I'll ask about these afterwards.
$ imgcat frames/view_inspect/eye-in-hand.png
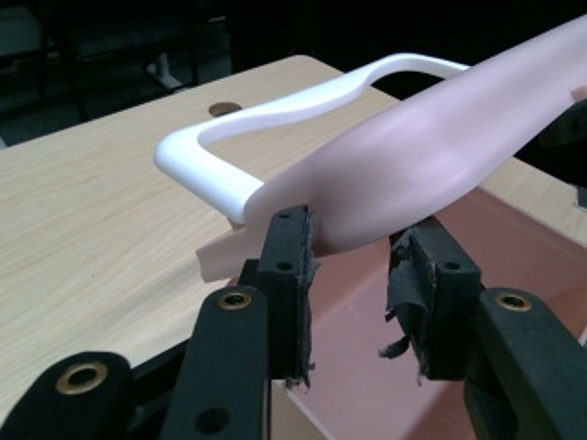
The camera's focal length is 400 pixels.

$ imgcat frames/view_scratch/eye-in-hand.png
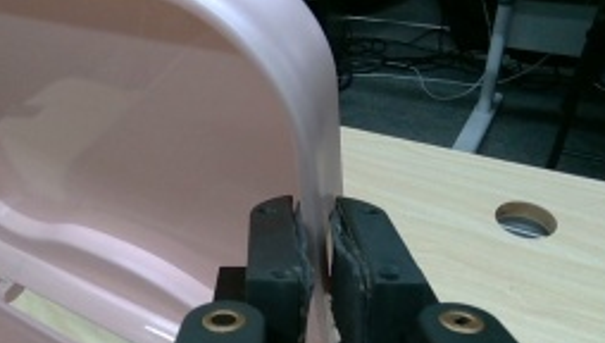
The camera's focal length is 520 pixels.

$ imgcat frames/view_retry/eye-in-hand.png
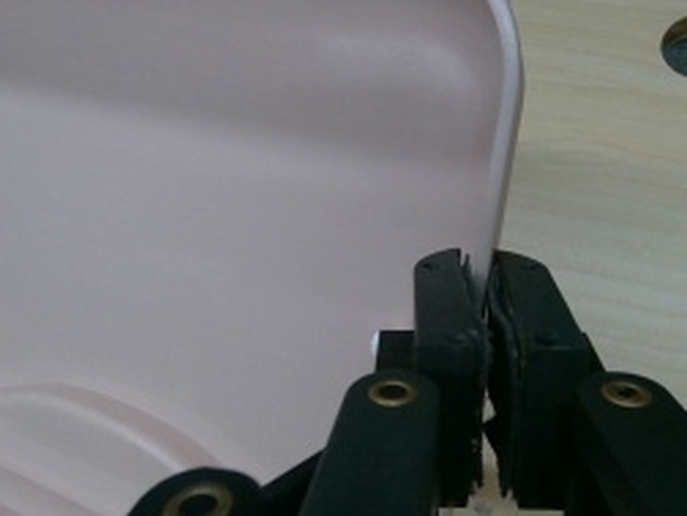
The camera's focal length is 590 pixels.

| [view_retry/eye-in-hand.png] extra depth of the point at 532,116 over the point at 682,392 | 8 centimeters. |
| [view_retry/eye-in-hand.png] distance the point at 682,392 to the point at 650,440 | 22 centimeters. |
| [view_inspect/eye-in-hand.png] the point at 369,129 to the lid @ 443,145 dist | 2 centimeters. |
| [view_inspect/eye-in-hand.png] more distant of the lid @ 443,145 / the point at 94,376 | The lid @ 443,145. |
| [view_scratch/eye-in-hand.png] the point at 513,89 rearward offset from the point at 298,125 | 189 centimeters. |
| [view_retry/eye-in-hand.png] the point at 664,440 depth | 6 centimeters. |
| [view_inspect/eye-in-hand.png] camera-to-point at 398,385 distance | 31 centimeters. |
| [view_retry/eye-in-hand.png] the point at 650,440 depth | 6 centimeters. |
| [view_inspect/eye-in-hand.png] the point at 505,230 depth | 29 centimeters. |
